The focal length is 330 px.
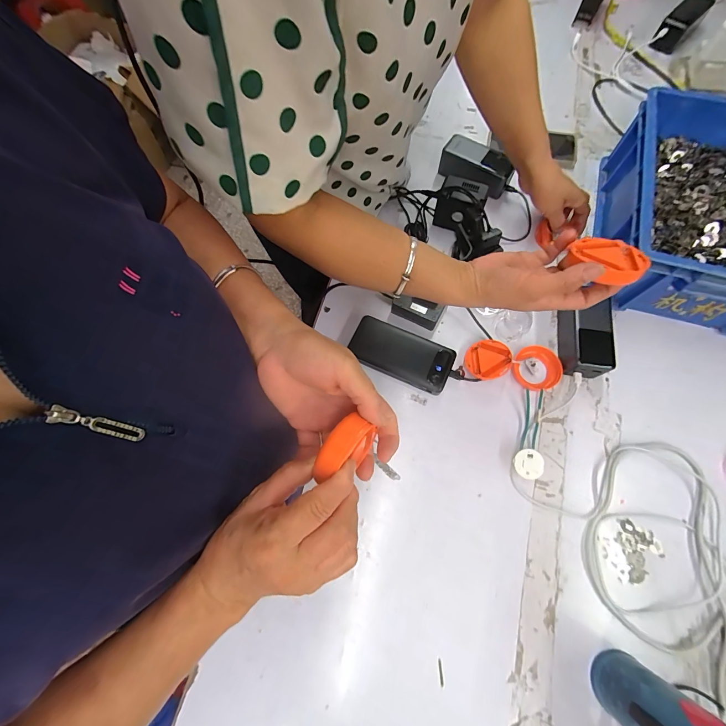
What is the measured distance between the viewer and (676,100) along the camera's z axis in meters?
0.547

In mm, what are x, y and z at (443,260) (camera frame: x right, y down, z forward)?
(90, -115, 368)

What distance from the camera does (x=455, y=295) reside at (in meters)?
0.364

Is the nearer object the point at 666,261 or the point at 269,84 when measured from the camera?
the point at 269,84

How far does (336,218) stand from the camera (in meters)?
0.327

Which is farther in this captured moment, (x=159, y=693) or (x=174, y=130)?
(x=174, y=130)

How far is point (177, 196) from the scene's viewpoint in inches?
12.29

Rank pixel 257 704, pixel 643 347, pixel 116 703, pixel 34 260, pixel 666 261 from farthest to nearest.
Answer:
pixel 643 347 > pixel 666 261 > pixel 257 704 > pixel 116 703 > pixel 34 260

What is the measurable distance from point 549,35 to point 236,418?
3.701 ft

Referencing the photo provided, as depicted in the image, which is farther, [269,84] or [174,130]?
[174,130]

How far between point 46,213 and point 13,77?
68mm

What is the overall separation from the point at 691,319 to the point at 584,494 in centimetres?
33.7

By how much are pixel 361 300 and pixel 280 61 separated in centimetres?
35.6

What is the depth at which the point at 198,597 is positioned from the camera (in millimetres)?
230

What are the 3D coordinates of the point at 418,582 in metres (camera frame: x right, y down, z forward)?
(0.070, 0.279, 0.415)

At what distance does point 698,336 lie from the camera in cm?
51.9

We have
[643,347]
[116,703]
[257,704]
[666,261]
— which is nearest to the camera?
[116,703]

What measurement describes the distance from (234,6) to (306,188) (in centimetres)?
11.9

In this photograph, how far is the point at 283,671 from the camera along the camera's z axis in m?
0.397

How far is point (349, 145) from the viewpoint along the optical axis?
1.172 ft

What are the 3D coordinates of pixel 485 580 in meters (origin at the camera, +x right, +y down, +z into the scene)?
(0.153, 0.270, 0.408)

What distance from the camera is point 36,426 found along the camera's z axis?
0.538 ft

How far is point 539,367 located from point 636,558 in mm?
267
